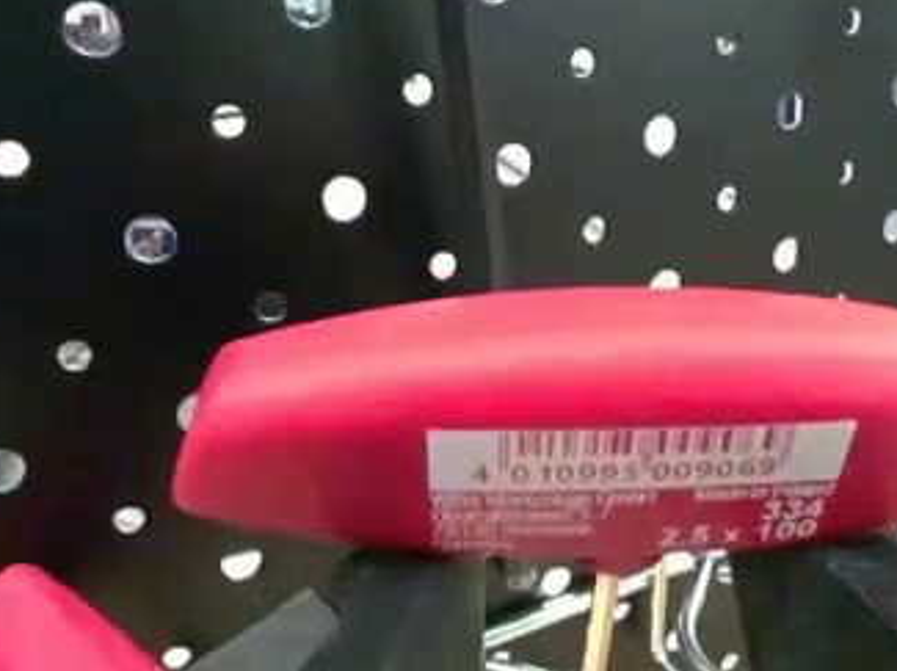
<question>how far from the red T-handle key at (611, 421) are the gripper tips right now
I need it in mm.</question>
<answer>Roughly 33 mm</answer>
